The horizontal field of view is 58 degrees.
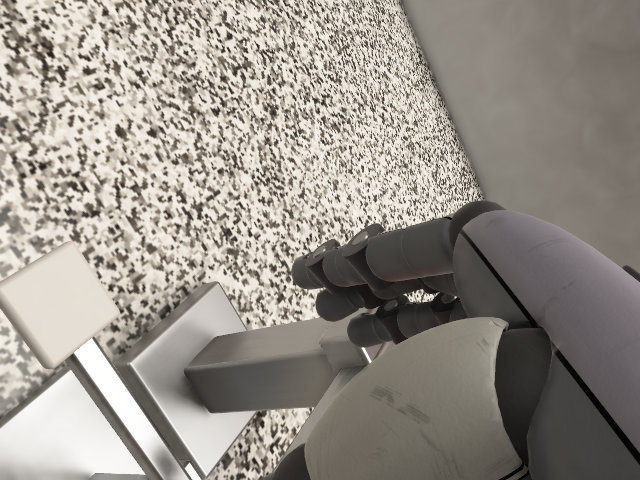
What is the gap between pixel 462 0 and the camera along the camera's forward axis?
90.2 cm

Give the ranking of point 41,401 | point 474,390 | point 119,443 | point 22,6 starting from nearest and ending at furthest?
point 474,390 → point 41,401 → point 119,443 → point 22,6

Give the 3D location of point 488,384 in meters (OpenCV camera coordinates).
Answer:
(0.022, 0.019, 0.076)

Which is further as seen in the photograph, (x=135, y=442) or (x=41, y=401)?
(x=41, y=401)

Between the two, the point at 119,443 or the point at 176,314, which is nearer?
the point at 119,443

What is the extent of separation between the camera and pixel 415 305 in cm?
17.5

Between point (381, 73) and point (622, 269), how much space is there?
789mm

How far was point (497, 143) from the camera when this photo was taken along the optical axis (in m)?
0.985

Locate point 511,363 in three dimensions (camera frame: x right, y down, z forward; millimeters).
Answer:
(26, 17, 77)

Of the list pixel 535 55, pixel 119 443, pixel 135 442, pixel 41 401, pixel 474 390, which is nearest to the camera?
pixel 474 390

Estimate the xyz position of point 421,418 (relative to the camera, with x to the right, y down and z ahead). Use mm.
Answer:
(14, 24, 77)

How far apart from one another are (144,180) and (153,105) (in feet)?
0.233

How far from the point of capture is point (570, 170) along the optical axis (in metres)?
0.952

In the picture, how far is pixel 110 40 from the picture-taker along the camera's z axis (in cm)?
46.9

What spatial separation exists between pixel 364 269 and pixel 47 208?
31.5 cm

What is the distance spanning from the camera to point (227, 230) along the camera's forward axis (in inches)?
20.63

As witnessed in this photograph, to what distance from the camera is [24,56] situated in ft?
1.334

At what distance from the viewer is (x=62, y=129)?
0.417 m

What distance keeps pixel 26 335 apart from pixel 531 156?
88.9 centimetres

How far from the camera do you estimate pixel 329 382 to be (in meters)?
0.355

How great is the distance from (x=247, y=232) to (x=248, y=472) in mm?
212

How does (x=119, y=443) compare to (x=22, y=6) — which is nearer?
(x=119, y=443)
